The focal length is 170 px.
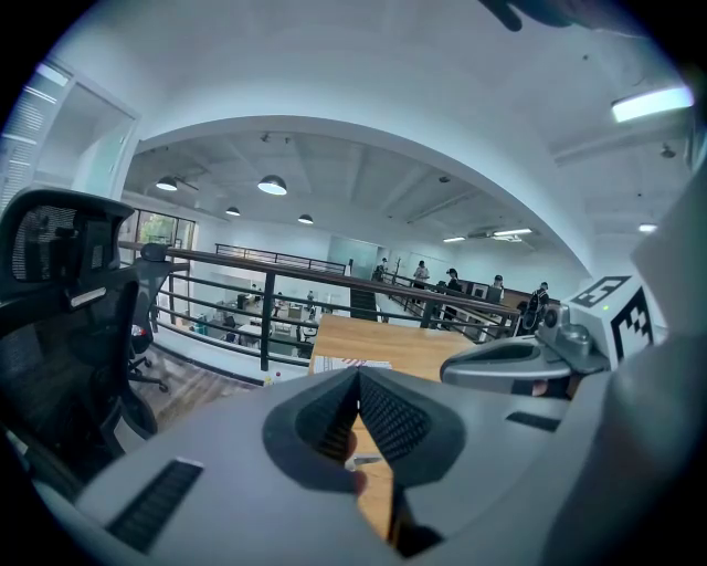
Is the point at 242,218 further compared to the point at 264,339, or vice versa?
the point at 242,218

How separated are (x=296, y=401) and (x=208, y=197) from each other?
21.732 feet

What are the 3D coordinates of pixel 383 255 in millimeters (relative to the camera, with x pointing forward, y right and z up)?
(6021, 1163, 1038)

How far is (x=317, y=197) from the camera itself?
532.1cm

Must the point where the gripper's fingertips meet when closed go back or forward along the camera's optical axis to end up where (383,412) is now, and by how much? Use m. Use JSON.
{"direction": "back", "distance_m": 0.035}

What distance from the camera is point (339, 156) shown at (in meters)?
3.195

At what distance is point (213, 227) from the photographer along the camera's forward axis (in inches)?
202.49

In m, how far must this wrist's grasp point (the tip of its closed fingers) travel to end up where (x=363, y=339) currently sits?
0.668

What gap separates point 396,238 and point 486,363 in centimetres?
618.9

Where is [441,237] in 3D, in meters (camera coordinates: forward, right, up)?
(5.883, 3.450, 1.822)

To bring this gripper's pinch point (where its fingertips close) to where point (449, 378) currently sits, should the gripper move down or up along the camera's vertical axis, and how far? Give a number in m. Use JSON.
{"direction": "down", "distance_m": 0.028}

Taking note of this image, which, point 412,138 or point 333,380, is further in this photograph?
point 412,138

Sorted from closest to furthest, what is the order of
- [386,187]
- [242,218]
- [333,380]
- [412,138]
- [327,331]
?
[333,380] < [327,331] < [412,138] < [386,187] < [242,218]

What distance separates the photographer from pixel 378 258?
19.973 feet

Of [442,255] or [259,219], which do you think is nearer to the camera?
[259,219]

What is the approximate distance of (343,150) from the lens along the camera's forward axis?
117.45 inches

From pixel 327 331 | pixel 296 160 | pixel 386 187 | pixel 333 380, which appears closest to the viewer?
pixel 333 380

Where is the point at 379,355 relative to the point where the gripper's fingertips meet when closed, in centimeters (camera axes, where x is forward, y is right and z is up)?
(52.0, 10.0, -23.2)

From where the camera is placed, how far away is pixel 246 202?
16.772 feet

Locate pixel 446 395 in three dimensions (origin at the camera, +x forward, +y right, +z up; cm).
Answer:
(6.0, 4.2, -4.9)

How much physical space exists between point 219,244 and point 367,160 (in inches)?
239.65

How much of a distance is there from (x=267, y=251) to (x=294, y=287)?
1744 mm

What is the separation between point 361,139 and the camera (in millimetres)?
1111

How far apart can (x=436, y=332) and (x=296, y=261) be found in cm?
578.1

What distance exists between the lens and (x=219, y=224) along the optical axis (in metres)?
5.272

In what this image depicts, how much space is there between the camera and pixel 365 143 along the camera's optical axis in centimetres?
114.4

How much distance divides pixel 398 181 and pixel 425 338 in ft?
13.604
